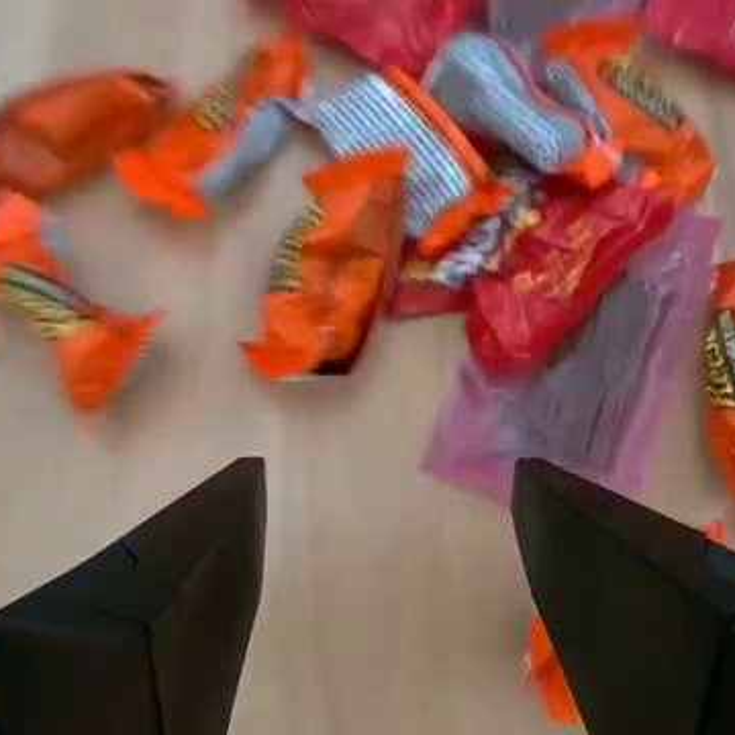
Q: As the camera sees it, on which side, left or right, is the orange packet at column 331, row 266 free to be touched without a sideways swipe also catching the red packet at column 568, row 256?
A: left
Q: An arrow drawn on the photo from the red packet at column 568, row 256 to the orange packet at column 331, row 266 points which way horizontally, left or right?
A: left
